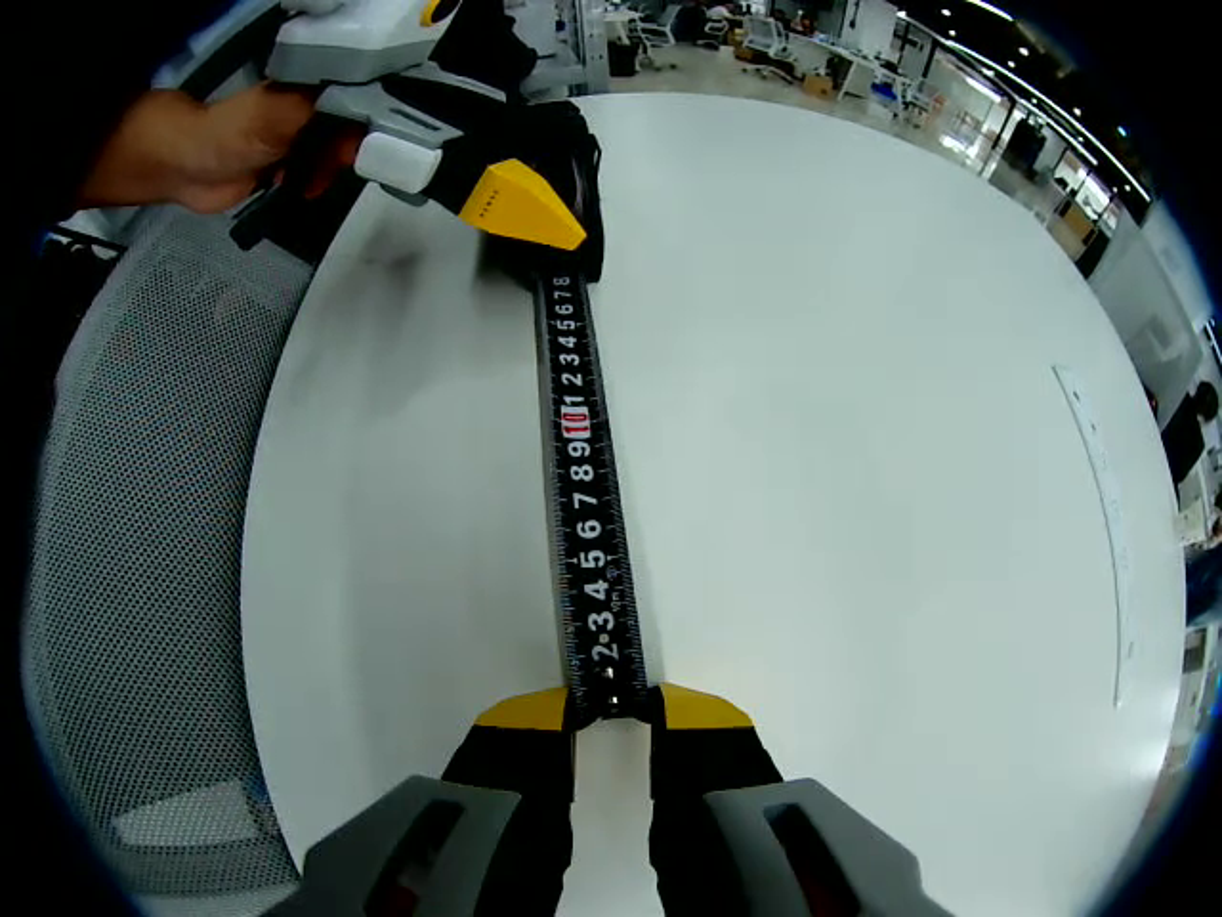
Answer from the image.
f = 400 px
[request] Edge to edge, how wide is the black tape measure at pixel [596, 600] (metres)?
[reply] I'd say 0.02 m.
